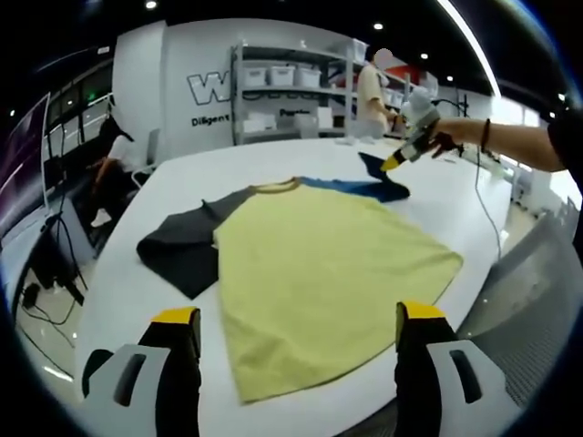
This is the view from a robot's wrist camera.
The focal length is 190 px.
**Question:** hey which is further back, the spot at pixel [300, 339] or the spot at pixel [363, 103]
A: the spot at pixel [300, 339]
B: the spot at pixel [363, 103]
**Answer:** B

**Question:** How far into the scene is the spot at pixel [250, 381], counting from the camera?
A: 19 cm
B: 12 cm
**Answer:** B

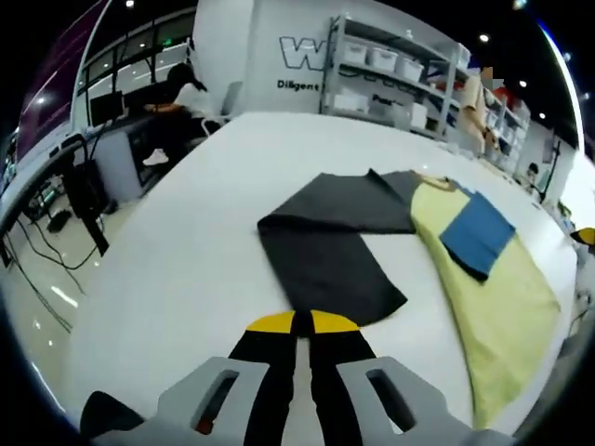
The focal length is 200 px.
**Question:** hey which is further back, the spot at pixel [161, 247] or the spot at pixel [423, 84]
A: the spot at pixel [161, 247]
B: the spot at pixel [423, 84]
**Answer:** B

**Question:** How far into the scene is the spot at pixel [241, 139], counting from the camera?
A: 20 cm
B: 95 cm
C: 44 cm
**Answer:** C

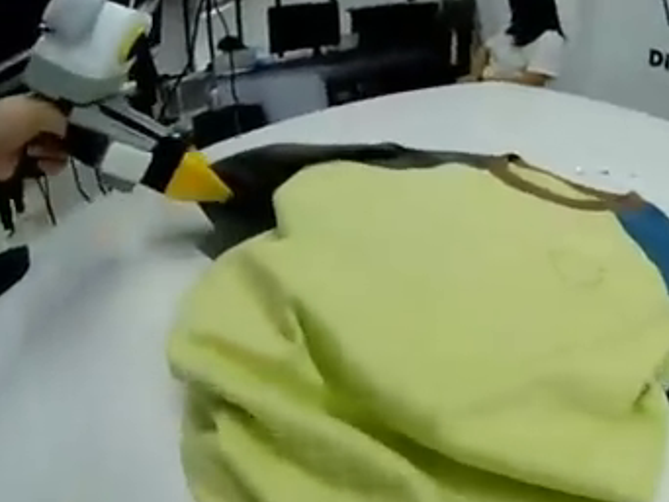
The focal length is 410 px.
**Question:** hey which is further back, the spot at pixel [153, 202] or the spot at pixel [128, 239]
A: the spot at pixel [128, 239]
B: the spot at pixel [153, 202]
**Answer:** B

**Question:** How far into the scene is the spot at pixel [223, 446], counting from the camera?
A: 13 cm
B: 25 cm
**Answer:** A

